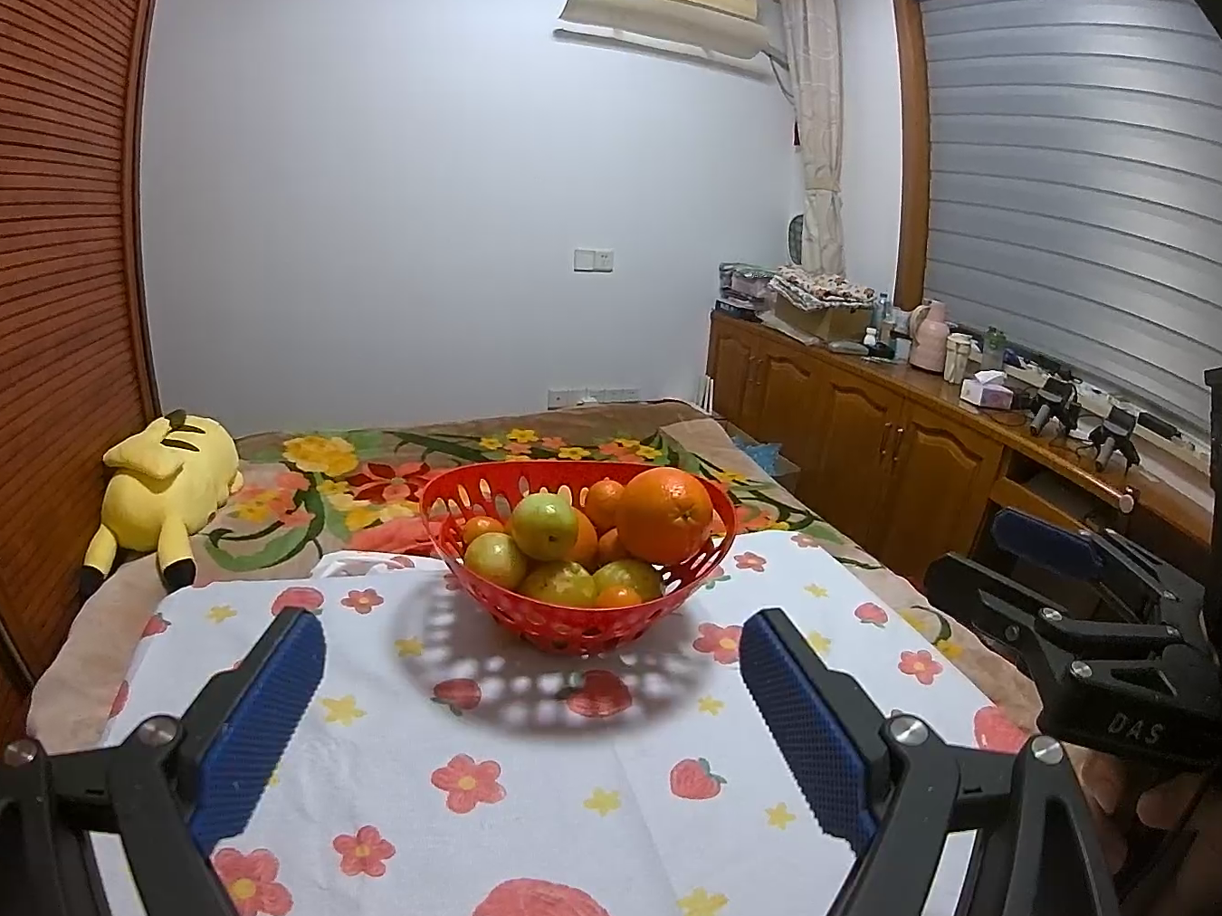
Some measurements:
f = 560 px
Input: Do you know how wide the green fruit at (546, 521) is?
Output: Looks like 5.1 centimeters.
Input: What's the distance between the red perforated basket at (485, 489) and the green fruit at (546, 521)?
Output: Close to 12.5 centimeters.
Input: Tell me which of the green apple at (561, 583) and the red perforated basket at (485, 489) sits nearer to the lens.
Output: That's the green apple.
Input: Estimate how far the green apple at (561, 583) lies from the yellow plush toy at (178, 472) in the physical scene.
Output: approx 84.8 centimeters
